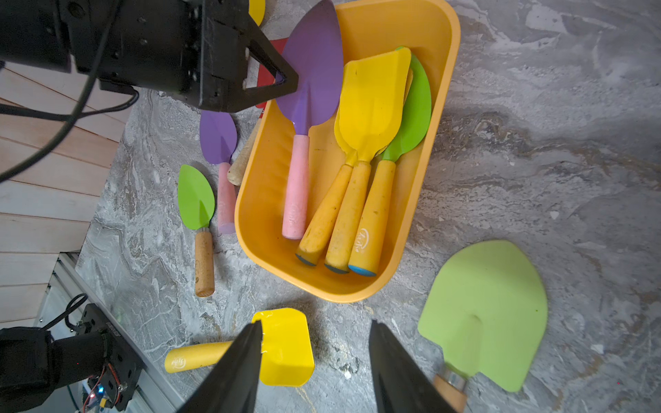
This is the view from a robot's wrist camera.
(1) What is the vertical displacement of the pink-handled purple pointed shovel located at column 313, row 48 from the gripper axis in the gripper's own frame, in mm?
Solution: Up by 114 mm.
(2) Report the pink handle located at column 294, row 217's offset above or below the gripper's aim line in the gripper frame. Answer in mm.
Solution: Down by 31 mm.
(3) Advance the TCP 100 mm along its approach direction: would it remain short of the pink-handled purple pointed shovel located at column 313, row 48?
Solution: Yes.
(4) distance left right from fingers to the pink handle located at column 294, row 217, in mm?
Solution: Left by 25 mm.
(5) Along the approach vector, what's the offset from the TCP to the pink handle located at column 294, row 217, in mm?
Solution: 146 mm.
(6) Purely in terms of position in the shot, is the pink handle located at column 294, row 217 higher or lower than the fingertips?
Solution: Higher.
